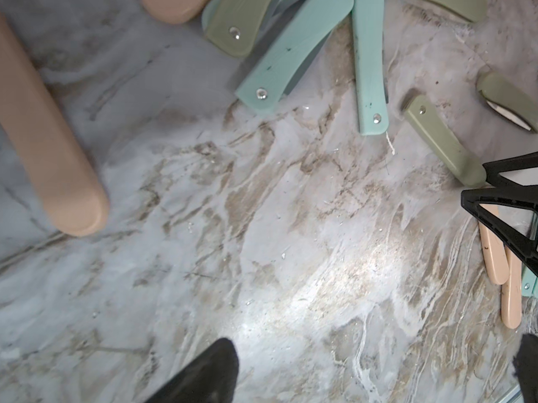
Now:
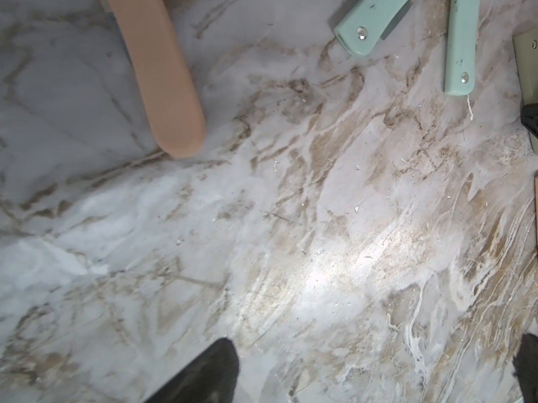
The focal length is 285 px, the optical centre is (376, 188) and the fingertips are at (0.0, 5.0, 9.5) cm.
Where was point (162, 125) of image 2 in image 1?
[57, 210]
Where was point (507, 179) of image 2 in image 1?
[440, 204]
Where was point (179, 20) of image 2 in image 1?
[71, 106]
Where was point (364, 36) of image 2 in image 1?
[265, 96]
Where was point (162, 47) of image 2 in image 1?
[50, 137]
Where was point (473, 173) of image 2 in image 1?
[403, 204]
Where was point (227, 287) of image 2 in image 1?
[152, 351]
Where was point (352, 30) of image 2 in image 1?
[251, 92]
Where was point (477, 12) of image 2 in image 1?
[381, 58]
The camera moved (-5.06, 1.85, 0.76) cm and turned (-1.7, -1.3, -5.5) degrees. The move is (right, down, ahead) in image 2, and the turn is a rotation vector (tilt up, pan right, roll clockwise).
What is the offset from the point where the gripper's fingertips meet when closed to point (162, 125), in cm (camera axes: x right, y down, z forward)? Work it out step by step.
Same point in image 1: (57, 210)
Lens distortion: small
Without the rotation = (57, 210) rotated by (1.7, 1.3, 5.5) degrees = (71, 172)
Shift in x = 71 - 162 = -91 px
Pixels from centre = 71 - 376 = -305 px
Depth = (focal length * move right - pixels from centre * move ahead) / shift = (285 * (-5.06) - (-305) * 0.76) / (-91) = (-1442.1 - (-231.8)) / (-91) = -1210.3 / (-91) = 13.3 cm
Right of the camera = (x - centre x) * depth / focal length = (162 - 376) * 13.3 / 285 = -10.0 cm
Down from the camera = (y - centre y) * depth / focal length = (125 - 188) * 13.3 / 285 = -2.9 cm
From the fingertips = (right, down, depth) - fingertips = (-10.0, -2.9, 13.3) - (0.0, 5.0, 9.5) = (-10.0, -7.9, 3.8) cm
Would the fingertips close on that exact spot? no
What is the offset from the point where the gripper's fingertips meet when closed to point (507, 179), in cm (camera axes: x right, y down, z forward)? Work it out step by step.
Same point in image 1: (440, 204)
Lens distortion: small
Without the rotation = (440, 204) rotated by (1.7, 1.3, 5.5) degrees = (445, 202)
Shift in x = 445 - 507 = -62 px
Pixels from centre = 445 - 376 = 69 px
Depth = (focal length * move right - pixels from centre * move ahead) / shift = (285 * (-5.06) - 69 * 0.76) / (-62) = (-1442.1 - 52.44) / (-62) = -1494.54 / (-62) = 24.1 cm
Right of the camera = (x - centre x) * depth / focal length = (507 - 376) * 24.1 / 285 = 11.1 cm
Down from the camera = (y - centre y) * depth / focal length = (179 - 188) * 24.1 / 285 = -0.8 cm
From the fingertips = (right, down, depth) - fingertips = (11.1, -0.8, 24.1) - (0.0, 5.0, 9.5) = (11.1, -5.8, 14.6) cm
Would the fingertips close on that exact spot? no
